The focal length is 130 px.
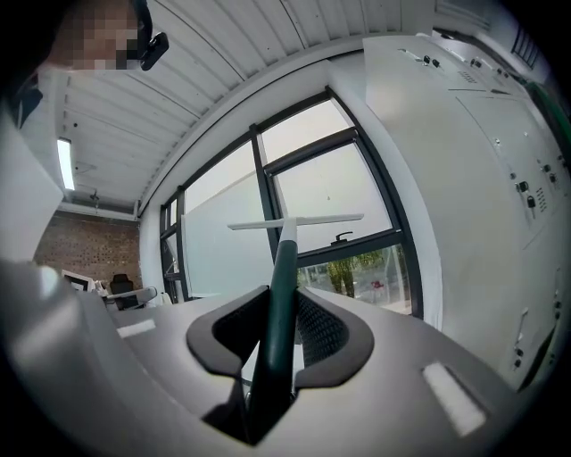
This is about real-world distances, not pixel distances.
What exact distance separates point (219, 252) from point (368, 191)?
1.45m

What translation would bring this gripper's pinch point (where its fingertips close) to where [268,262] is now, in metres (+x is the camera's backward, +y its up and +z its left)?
(-0.957, -0.247, 0.143)

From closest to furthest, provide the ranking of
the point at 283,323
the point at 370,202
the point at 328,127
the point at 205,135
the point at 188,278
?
the point at 283,323
the point at 370,202
the point at 328,127
the point at 205,135
the point at 188,278

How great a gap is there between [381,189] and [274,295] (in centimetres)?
93.1

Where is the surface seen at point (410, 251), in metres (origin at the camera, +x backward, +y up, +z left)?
(-0.624, -0.150, -0.730)

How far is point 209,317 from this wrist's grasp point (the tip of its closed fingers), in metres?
0.06

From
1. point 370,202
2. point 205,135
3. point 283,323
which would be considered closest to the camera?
point 283,323

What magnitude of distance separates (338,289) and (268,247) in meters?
0.62

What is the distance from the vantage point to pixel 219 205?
139.4 cm

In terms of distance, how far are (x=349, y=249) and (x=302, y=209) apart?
44.5cm

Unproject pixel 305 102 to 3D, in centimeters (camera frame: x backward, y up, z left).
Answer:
(-105.9, 123.9, -18.1)

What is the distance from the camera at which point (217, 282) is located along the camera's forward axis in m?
1.30

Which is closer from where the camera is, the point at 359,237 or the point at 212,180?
the point at 359,237

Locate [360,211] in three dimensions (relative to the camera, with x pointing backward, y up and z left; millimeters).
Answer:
(-849, 101, -501)

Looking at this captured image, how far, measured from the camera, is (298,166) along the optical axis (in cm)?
106.8

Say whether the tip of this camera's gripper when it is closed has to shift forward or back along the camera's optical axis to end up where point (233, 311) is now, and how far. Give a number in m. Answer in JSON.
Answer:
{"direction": "back", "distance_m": 0.048}

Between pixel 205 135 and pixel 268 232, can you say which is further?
pixel 205 135

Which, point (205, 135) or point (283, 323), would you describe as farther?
point (205, 135)

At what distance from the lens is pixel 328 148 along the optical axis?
916mm

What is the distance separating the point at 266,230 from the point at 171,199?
2.19 metres

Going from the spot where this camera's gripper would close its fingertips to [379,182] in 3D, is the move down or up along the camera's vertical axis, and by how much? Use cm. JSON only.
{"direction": "up", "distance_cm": 33.1}

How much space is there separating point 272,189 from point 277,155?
0.36 m

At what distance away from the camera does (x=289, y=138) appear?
112.7 cm

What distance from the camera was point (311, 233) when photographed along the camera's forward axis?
3.185 ft

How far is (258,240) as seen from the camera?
1.13 metres

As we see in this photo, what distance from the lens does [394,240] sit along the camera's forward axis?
0.69 meters

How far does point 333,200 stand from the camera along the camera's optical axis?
931 mm
